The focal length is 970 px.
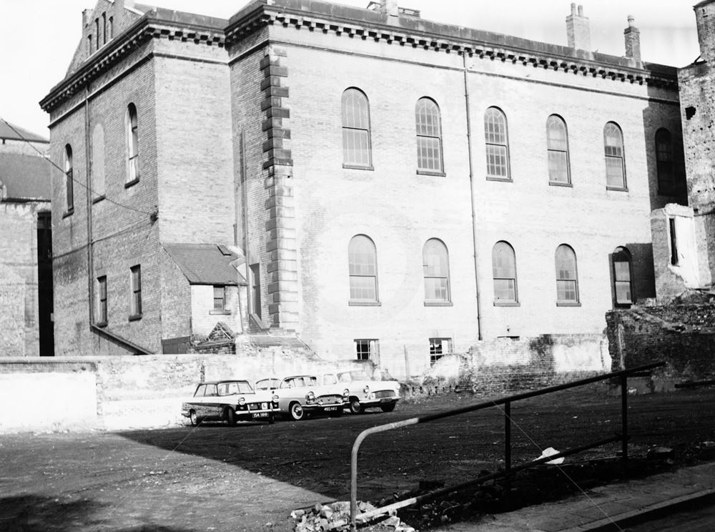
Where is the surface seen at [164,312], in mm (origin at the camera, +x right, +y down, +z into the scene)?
(-6304, 1532, 31734)

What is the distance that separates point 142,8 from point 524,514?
29989 mm

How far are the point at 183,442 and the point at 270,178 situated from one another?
46.2 ft

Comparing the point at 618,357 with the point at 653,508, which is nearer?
the point at 653,508

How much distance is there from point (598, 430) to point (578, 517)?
7719 millimetres

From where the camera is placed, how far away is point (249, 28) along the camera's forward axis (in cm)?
3250

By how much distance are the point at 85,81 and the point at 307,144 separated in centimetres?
1072

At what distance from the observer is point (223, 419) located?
80.0 ft

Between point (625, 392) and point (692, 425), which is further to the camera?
point (692, 425)

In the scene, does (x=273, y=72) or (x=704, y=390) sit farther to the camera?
(x=273, y=72)

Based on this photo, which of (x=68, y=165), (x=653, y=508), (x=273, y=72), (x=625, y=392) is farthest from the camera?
(x=68, y=165)

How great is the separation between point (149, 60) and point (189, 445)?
18.3 metres

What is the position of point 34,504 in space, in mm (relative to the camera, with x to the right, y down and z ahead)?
(-3892, 2875, 11695)

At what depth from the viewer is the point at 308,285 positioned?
3166 cm

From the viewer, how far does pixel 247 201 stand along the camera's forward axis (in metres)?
32.9

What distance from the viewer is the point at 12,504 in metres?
11.8

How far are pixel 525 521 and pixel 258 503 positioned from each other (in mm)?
3273

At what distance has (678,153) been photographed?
1645 inches

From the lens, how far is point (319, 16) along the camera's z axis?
3253 cm

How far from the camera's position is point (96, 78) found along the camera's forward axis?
36969mm

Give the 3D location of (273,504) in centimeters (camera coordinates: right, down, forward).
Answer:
(-94, 267, 1087)

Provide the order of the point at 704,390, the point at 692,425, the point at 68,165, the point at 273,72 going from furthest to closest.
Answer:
the point at 68,165 > the point at 273,72 > the point at 704,390 > the point at 692,425

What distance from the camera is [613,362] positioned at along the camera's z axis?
26781mm
